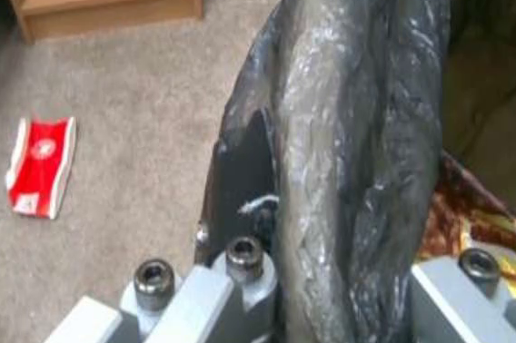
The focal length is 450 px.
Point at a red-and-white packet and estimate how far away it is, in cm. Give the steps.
Position in the image: (38, 173)
Opposite edges: (11, 157), (69, 170)
Apparent span = sqrt((69 - 11)^2 + (170 - 157)^2) = 59 px
Real span ≈ 10.3 cm
Distance from the camera = focal length * real span / apparent span = 450 * 10.3 / 59 = 78.6 cm
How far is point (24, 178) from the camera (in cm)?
72.8
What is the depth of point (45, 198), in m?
0.706
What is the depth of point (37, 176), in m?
0.730
